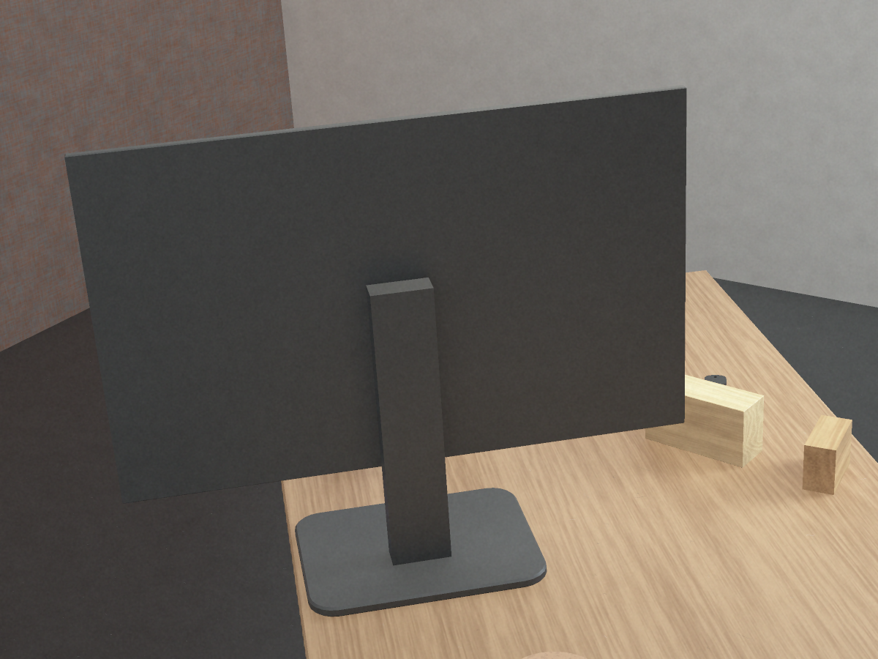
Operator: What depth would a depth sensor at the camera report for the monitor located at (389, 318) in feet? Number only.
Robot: 4.3
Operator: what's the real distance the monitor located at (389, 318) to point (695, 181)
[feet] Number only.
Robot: 9.9
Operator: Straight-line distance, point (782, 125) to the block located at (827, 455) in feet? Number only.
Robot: 8.7
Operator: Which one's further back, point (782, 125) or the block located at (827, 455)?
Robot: point (782, 125)
